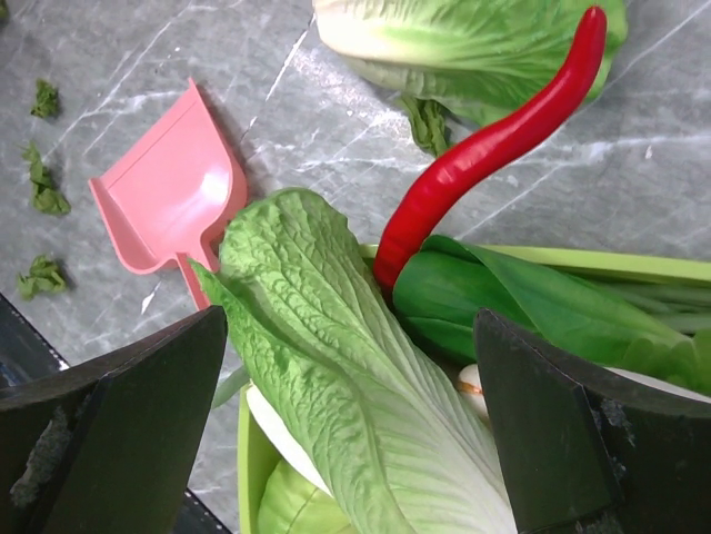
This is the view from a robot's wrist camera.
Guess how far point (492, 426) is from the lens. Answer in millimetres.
128 millimetres.
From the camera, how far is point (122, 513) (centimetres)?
8.8 centimetres.
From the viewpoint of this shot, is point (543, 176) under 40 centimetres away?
Yes.
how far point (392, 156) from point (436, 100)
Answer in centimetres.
5.0 centimetres.
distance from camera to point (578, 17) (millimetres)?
221 millimetres.
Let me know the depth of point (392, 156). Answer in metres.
0.328 metres.
